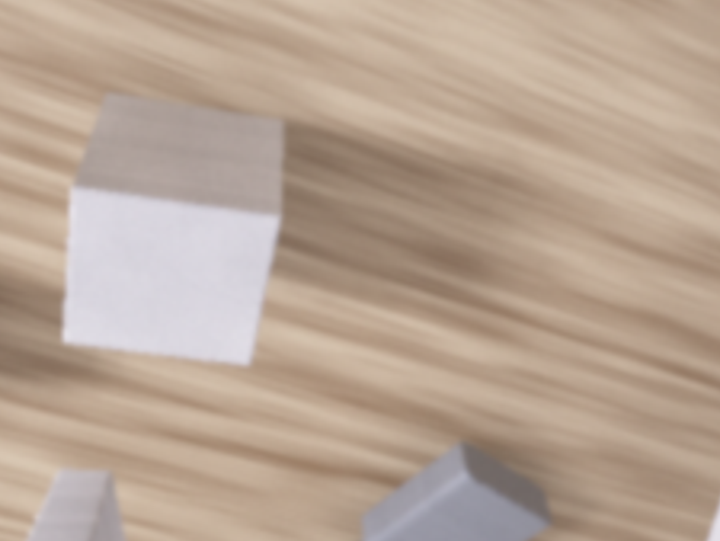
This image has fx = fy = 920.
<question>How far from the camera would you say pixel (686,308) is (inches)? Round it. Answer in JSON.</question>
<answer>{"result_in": 10}</answer>
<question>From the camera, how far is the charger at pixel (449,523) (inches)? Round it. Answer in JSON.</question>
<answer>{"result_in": 11}</answer>
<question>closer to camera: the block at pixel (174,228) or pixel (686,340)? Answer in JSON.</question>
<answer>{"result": "block at pixel (174,228)"}</answer>
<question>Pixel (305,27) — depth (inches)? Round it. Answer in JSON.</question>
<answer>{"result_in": 8}</answer>
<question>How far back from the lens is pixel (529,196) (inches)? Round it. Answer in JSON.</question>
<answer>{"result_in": 9}</answer>
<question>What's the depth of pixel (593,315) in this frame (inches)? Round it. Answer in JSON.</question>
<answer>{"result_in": 10}</answer>
